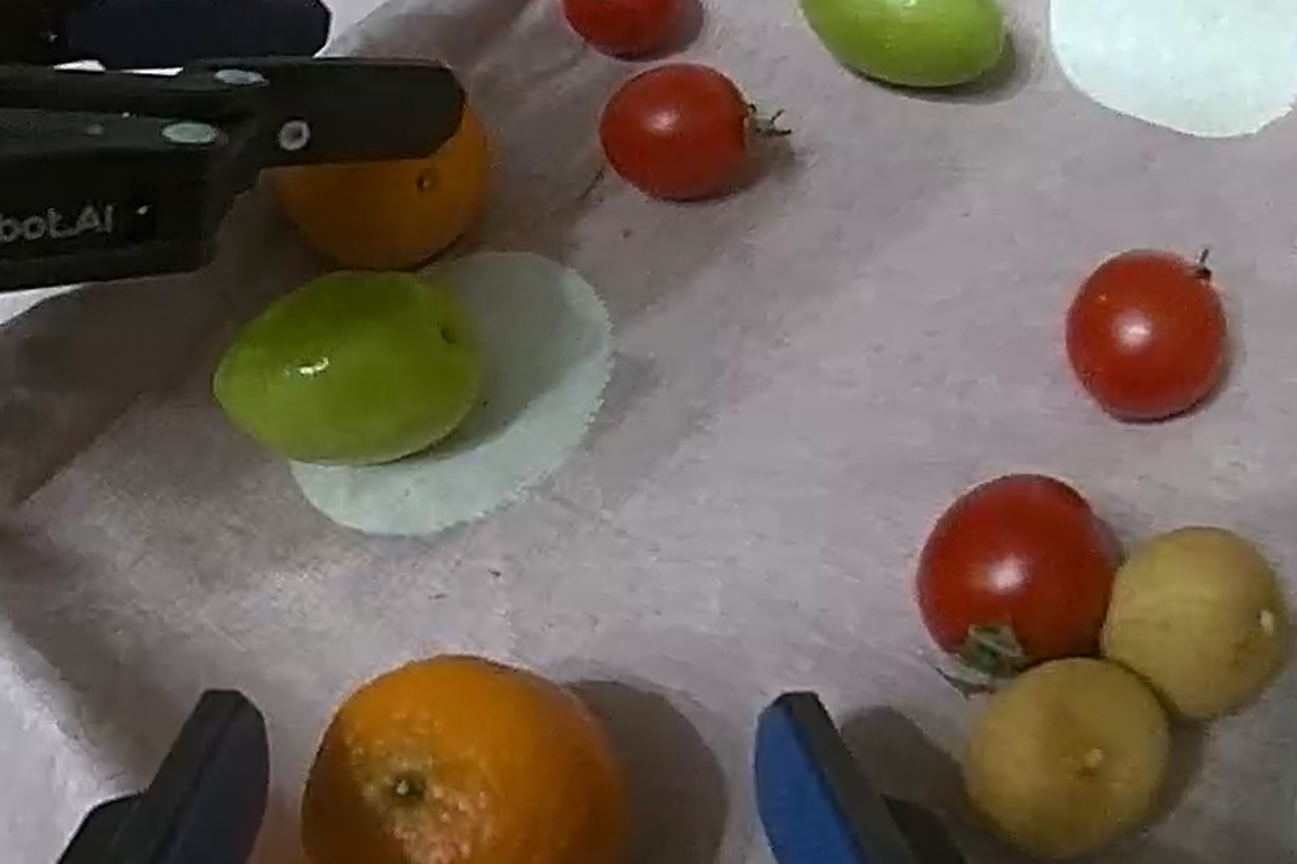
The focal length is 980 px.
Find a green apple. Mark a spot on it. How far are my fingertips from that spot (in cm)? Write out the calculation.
Where the fingertips would meet: pixel (530, 734), depth ≈ 12.9 cm
Green apple: pixel (360, 368), depth ≈ 16.8 cm
Ahead = object depth - fingertip depth = 16.8 - 12.9 = 3.9 cm
Right of the fingertips ≈ -2.9 cm
Down from the fingertips ≈ -5.3 cm
Straight-line distance = sqrt(ahead^2 + right^2 + down^2) = sqrt(3.9^2 + (-2.9)^2 + (-5.3)^2) = 7.2 cm
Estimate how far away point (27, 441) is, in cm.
19.1
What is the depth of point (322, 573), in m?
0.180
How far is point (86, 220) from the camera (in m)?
0.112
